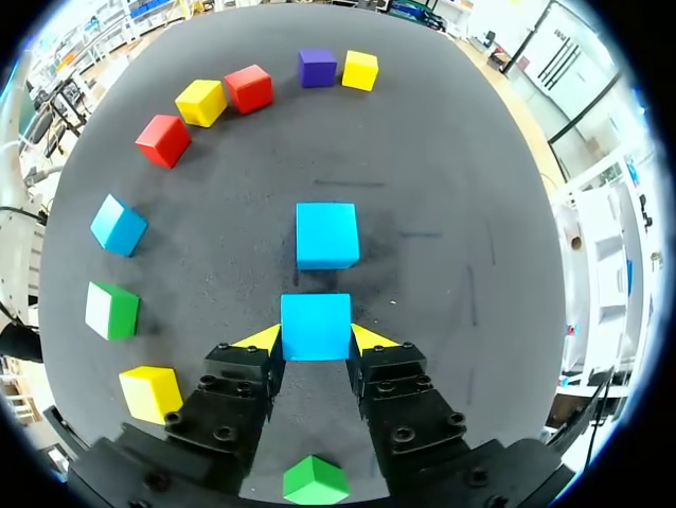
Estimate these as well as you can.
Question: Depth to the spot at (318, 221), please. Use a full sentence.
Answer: Looking through the camera, the spot at (318, 221) is about 10.9 centimetres away.

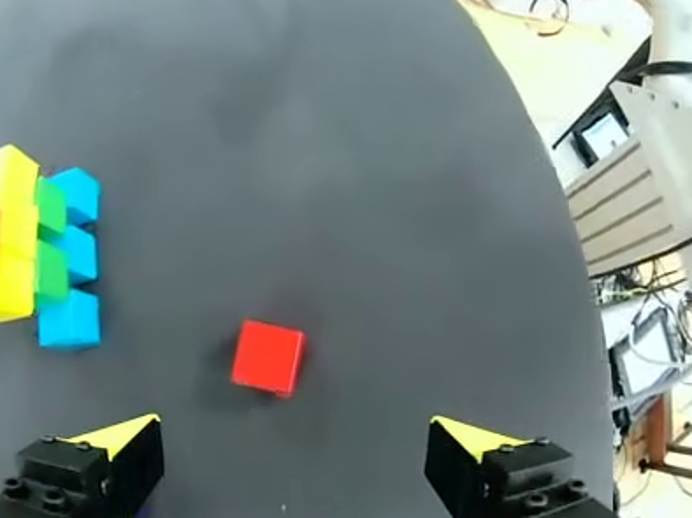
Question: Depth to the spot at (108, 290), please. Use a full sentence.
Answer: Looking through the camera, the spot at (108, 290) is about 20.0 centimetres away.

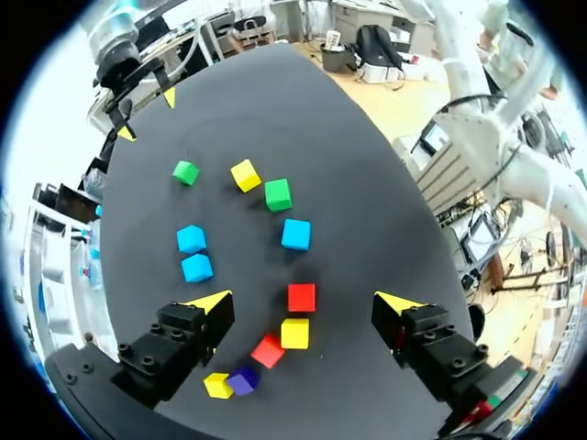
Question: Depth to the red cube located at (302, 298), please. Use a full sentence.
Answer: Looking through the camera, the red cube located at (302, 298) is about 20.4 centimetres away.

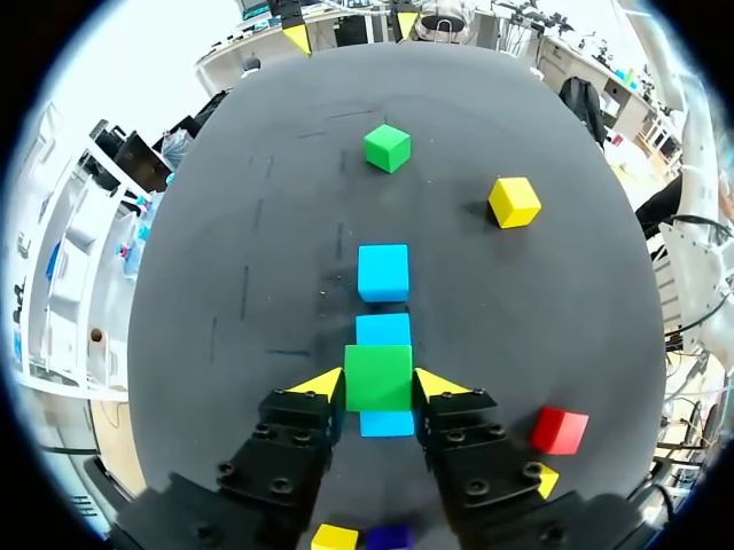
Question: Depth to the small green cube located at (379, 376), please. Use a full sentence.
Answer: Looking through the camera, the small green cube located at (379, 376) is about 9.5 centimetres away.

